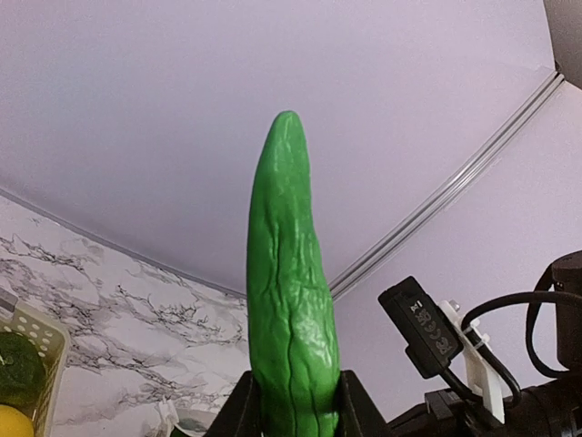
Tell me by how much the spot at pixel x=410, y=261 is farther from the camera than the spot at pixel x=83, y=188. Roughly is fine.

28 cm

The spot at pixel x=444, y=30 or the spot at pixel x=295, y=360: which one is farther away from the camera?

The spot at pixel x=444, y=30

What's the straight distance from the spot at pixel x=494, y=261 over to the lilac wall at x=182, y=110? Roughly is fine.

63 cm

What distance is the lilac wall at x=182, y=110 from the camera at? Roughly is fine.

39 cm

